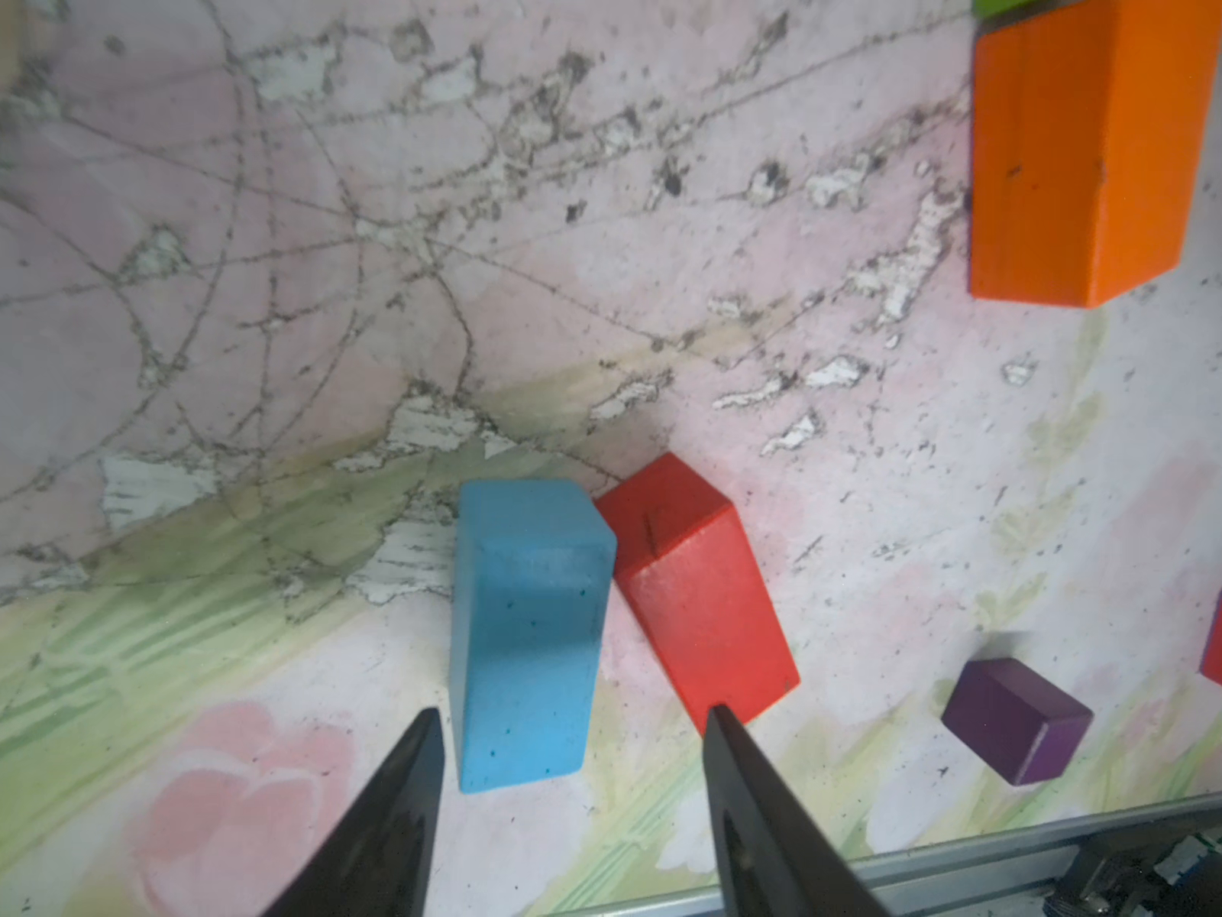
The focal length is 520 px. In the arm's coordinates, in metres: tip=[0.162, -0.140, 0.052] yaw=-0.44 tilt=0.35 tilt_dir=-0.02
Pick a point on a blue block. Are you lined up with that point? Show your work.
Blue block: pixel (536, 542)
Going straight down, the gripper lands at: (555, 685)
Offset right in the picture ≈ -0.004 m
Offset up in the picture ≈ 0.031 m
Picture right, in the arm's axes = (cos(yaw), sin(yaw)) = (cos(-0.44), sin(-0.44)) = (0.905, -0.426)
Picture up, in the arm's axes = (-sin(yaw), cos(yaw)) = (0.426, 0.905)
Move = offset right · picture right + offset up · picture up = -0.004 · (0.905, -0.426) + 0.031 · (0.426, 0.905) = (0.010, 0.030) m
New position = tip + move = (0.162, -0.140) + (0.010, 0.030) = (0.172, -0.110) m
Distance to move = √(0.010² + 0.030²) = 0.032 m
Lined up (within 0.02 m)? 0.032 ≥ 0.02, so no
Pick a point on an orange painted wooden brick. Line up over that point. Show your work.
Orange painted wooden brick: pixel (1091, 81)
Going straight down, the gripper lands at: (555, 685)
Offset right in the picture ≈ 0.115 m
Offset up in the picture ≈ 0.110 m
Picture right, in the arm's axes = (cos(yaw), sin(yaw)) = (cos(-0.44), sin(-0.44)) = (0.905, -0.426)
Picture up, in the arm's axes = (-sin(yaw), cos(yaw)) = (0.426, 0.905)
Move = offset right · picture right + offset up · picture up = 0.115 · (0.905, -0.426) + 0.110 · (0.426, 0.905) = (0.151, 0.051) m
New position = tip + move = (0.162, -0.140) + (0.151, 0.051) = (0.313, -0.089) m
Distance to move = √(0.151² + 0.051²) = 0.159 m
Already lined up (within 0.02 m)? 0.159 ≥ 0.02, so no
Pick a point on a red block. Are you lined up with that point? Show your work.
Red block: pixel (689, 578)
Going straight down, the gripper lands at: (555, 685)
Offset right in the picture ≈ 0.029 m
Offset up in the picture ≈ 0.019 m
Picture right, in the arm's axes = (cos(yaw), sin(yaw)) = (cos(-0.44), sin(-0.44)) = (0.905, -0.426)
Picture up, in the arm's axes = (-sin(yaw), cos(yaw)) = (0.426, 0.905)
Move = offset right · picture right + offset up · picture up = 0.029 · (0.905, -0.426) + 0.019 · (0.426, 0.905) = (0.034, 0.005) m
New position = tip + move = (0.162, -0.140) + (0.034, 0.005) = (0.196, -0.135) m
Distance to move = √(0.034² + 0.005²) = 0.034 m
Lined up (within 0.02 m)? 0.034 ≥ 0.02, so no
